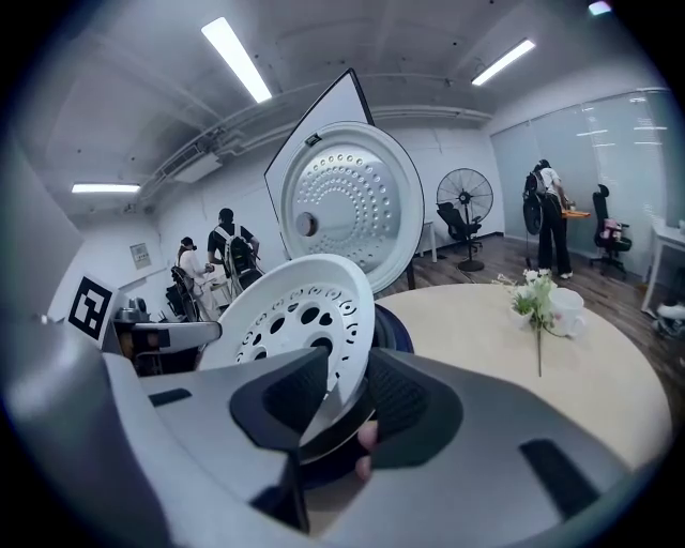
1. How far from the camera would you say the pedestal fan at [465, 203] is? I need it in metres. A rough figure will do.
Close to 1.89 metres.
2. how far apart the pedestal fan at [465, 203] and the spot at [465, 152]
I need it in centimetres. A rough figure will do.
The distance is about 184 centimetres.
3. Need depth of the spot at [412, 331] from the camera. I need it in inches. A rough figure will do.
Depth: 17 inches.
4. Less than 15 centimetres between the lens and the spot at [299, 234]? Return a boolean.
false
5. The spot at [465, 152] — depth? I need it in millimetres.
Depth: 2493 millimetres.
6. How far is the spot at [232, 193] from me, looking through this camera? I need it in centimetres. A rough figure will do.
Somewhere near 264 centimetres.
